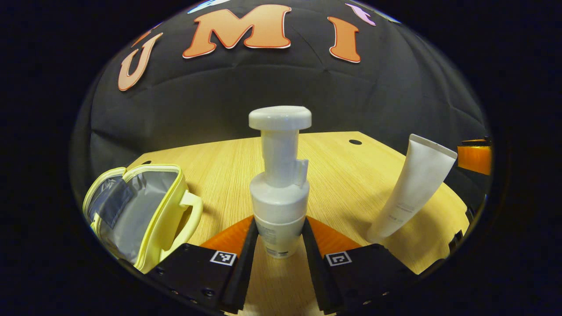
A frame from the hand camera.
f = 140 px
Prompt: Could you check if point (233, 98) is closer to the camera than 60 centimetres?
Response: yep

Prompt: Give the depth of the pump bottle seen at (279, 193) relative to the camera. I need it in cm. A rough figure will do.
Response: 10 centimetres

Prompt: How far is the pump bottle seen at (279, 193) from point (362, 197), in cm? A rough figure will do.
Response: 23 centimetres

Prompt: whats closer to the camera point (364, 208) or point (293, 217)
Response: point (293, 217)

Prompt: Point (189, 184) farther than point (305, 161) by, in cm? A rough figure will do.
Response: 20 centimetres

